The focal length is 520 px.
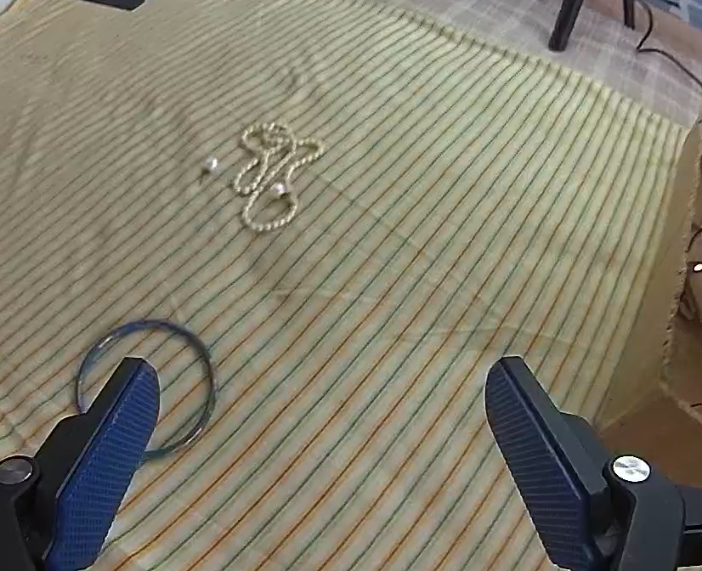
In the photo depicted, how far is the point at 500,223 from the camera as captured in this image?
0.938 ft

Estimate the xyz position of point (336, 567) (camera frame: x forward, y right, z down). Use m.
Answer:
(0.189, -0.004, 0.114)

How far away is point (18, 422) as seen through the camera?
0.680ft

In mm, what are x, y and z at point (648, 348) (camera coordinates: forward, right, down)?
(199, 128, 30)

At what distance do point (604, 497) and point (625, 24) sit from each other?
54.6 centimetres

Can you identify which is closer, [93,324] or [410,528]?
[410,528]

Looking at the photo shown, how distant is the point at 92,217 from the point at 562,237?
0.893 ft

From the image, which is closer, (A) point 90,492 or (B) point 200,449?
(A) point 90,492

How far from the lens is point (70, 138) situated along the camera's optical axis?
1.011 feet

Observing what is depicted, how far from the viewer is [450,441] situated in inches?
8.68

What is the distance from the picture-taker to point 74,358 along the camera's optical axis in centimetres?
23.1

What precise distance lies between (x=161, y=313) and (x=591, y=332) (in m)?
0.218

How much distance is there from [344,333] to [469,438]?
0.250ft

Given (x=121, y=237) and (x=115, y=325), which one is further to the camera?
(x=121, y=237)

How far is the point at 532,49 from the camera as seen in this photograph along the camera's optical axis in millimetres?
397

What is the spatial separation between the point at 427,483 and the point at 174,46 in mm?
355

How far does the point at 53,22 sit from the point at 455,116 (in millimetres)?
376

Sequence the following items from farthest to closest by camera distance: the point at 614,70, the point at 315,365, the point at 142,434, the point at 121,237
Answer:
1. the point at 614,70
2. the point at 121,237
3. the point at 315,365
4. the point at 142,434

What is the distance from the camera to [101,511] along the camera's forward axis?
78 mm

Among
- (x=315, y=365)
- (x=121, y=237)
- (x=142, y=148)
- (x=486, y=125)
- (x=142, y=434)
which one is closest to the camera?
(x=142, y=434)

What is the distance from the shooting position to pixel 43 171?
29.2cm

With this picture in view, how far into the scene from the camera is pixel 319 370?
236 mm

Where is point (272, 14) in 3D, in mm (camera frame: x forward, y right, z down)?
(401, -66, -231)
